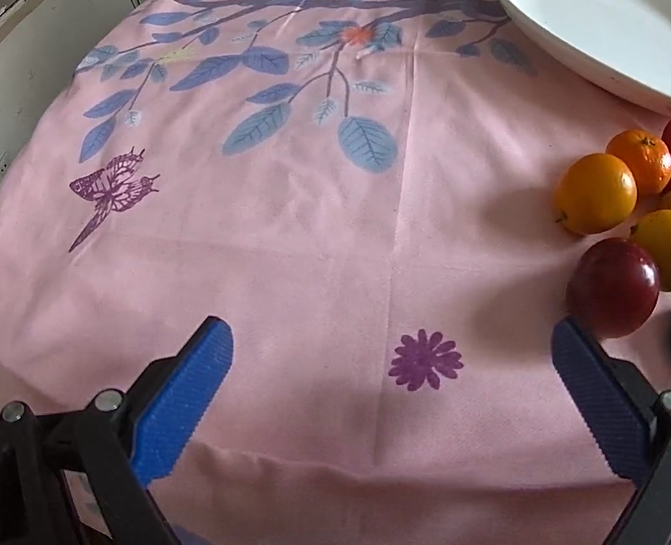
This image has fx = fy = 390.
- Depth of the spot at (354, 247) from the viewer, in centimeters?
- 16.8 cm
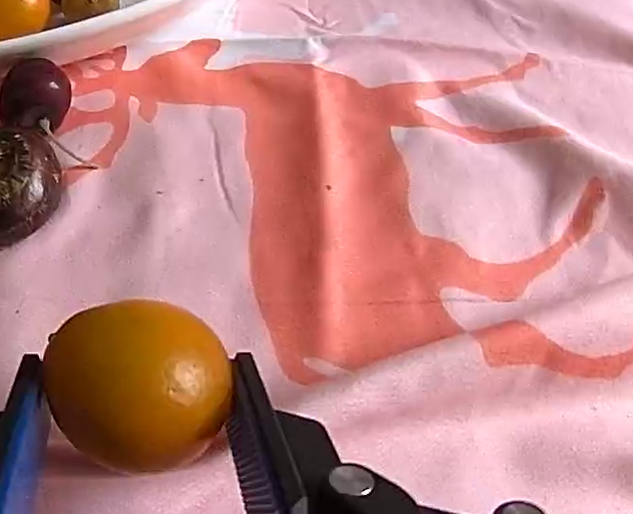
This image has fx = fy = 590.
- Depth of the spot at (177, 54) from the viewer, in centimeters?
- 23.5 cm
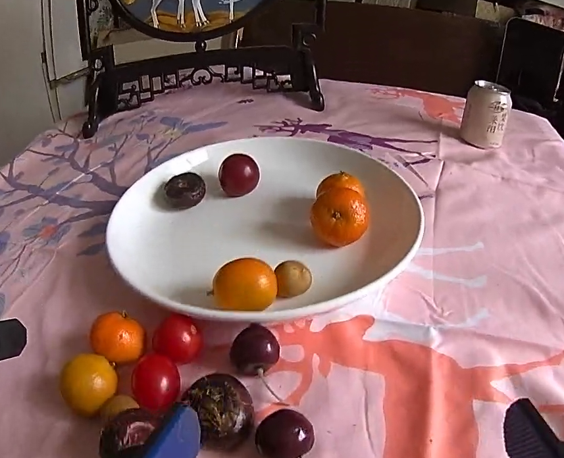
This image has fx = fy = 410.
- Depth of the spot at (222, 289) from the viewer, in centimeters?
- 25.4 cm
